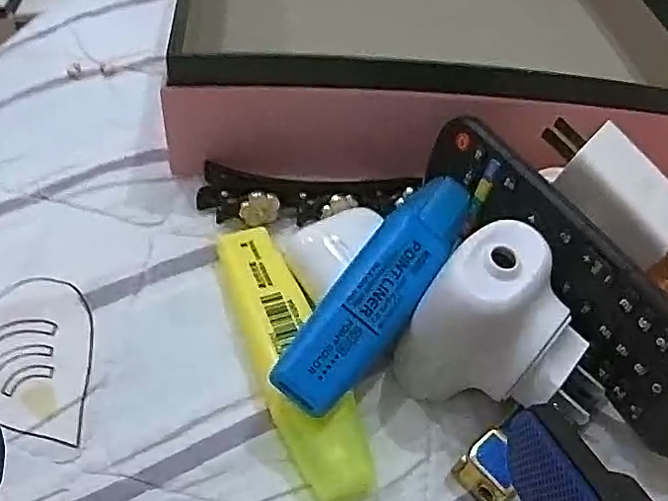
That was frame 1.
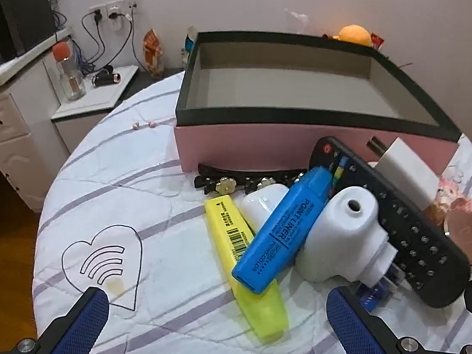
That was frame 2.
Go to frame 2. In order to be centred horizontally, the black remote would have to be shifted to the left.
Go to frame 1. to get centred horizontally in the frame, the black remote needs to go left.
